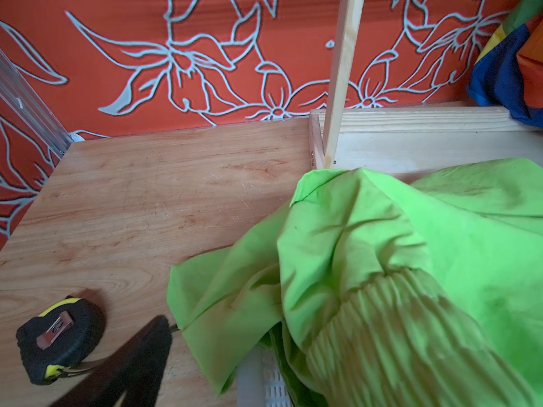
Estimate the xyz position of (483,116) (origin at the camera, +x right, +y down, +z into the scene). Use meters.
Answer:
(0.424, -0.163, 0.438)

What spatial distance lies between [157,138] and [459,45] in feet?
2.286

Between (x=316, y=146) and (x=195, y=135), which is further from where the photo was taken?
(x=195, y=135)

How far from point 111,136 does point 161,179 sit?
229 millimetres

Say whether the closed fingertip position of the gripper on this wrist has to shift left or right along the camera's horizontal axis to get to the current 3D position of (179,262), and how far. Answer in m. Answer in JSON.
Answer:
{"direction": "left", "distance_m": 0.135}

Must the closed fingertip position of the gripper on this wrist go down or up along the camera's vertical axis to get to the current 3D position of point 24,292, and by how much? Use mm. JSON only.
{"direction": "down", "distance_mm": 65}

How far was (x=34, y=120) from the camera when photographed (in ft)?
1.483

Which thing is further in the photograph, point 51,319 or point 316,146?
point 316,146

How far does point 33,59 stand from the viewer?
0.419 m

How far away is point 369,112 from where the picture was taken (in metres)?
0.444

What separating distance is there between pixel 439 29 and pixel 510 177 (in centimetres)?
40.3

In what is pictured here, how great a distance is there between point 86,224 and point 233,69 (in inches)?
15.07

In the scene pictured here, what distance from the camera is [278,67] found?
481 mm

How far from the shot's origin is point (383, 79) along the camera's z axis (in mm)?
522

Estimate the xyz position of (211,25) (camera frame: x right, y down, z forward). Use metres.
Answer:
(-0.111, -0.309, 0.415)

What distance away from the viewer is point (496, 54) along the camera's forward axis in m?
0.430

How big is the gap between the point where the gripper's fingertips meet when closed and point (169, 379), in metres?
0.234

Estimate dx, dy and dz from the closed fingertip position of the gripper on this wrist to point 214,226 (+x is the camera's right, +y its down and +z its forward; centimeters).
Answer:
(-9.2, -1.4, 27.1)

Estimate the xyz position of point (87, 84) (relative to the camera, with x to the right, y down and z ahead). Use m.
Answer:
(-0.367, -0.222, 0.460)

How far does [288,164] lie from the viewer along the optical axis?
44.3 centimetres

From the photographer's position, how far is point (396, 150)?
1.445 ft

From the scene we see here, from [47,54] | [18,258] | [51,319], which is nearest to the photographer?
[51,319]

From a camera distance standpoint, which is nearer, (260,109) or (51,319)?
(51,319)

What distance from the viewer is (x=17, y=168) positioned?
433mm

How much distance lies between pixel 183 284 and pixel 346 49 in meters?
0.329

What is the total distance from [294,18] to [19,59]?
0.503 m

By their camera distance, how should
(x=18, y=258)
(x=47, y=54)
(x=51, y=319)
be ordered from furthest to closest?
(x=47, y=54) > (x=18, y=258) > (x=51, y=319)
